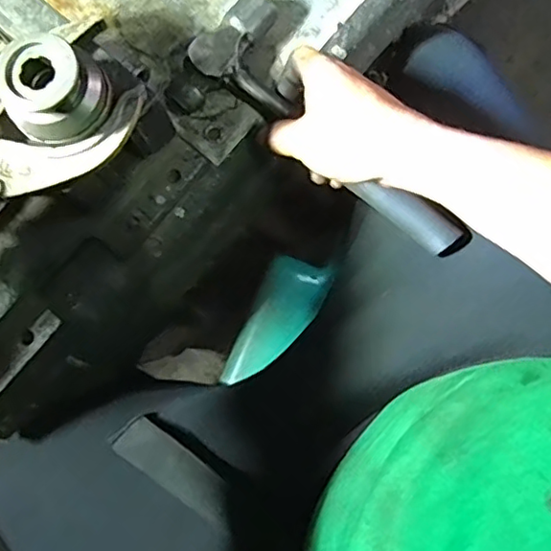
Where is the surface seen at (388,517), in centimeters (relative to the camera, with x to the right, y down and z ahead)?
(5.3, 11.5, 30.0)

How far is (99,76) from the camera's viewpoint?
34.3 cm

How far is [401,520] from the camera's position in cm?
29.6

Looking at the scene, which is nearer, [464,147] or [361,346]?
[464,147]

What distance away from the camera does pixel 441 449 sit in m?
0.311

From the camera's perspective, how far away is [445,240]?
1.502 ft

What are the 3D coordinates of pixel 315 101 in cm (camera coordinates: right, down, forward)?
(2.8, -12.3, 41.6)

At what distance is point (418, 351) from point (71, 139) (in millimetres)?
281

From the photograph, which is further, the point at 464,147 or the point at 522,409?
the point at 464,147

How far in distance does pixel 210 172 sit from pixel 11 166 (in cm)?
15.5

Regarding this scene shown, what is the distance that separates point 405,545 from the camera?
28.8cm

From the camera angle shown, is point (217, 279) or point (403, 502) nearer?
point (403, 502)

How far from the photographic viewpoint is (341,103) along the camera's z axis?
0.406 m

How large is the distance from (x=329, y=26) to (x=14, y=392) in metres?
0.370

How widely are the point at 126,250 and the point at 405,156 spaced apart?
21.1cm

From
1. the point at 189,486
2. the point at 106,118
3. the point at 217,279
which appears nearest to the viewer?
the point at 106,118

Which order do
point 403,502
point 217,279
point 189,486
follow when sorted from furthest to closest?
1. point 217,279
2. point 189,486
3. point 403,502

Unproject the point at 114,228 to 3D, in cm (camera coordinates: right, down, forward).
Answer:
(-11.7, -3.5, 43.4)

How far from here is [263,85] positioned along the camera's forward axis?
45.6 centimetres

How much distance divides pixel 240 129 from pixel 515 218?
211 mm

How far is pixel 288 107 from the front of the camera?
0.453 m

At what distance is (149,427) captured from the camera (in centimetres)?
45.6

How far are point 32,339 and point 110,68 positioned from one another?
20.1cm
